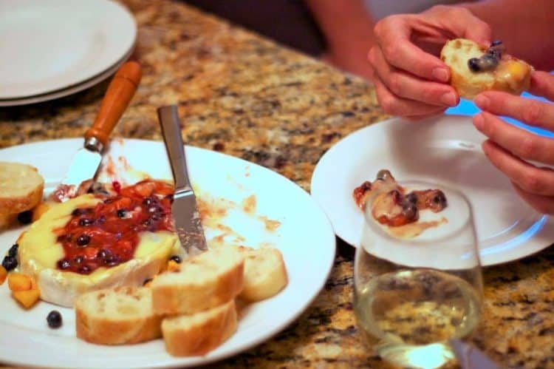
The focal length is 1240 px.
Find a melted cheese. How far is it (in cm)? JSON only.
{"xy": [75, 283], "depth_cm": 84.4}
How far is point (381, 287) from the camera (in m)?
0.781
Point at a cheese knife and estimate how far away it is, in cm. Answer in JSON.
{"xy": [182, 185], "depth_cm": 95.2}
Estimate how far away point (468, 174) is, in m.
0.995
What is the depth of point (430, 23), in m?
0.997
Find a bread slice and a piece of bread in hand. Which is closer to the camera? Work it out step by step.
Bread slice: pixel (200, 282), depth: about 78.0 cm
Piece of bread in hand: pixel (484, 68), depth: about 91.6 cm
Comparison: 78.0 < 91.6
Closer: bread slice
